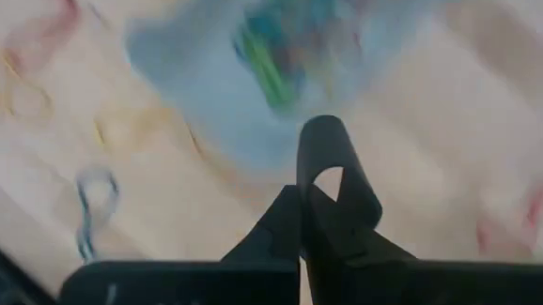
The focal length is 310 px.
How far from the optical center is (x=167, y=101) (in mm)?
273

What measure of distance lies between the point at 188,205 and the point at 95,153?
9.8 cm

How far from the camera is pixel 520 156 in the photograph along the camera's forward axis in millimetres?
272

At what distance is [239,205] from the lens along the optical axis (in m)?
0.274

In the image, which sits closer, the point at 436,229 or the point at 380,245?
the point at 380,245

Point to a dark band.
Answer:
(333, 161)

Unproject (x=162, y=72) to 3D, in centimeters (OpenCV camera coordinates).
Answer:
(-9.8, -7.2, 27.2)

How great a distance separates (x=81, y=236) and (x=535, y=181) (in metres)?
0.412

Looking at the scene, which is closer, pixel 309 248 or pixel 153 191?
pixel 309 248

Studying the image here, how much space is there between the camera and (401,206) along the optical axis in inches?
10.77

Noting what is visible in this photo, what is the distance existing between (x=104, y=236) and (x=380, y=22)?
1.027 feet

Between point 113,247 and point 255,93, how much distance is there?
7.56 inches

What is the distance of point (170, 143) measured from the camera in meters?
0.274

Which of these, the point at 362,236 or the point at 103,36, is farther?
the point at 103,36

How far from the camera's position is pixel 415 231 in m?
0.274

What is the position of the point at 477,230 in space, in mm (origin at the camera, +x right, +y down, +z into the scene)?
(183, 69, 273)

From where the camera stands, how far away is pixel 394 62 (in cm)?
27.2

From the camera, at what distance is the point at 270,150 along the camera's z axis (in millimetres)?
267
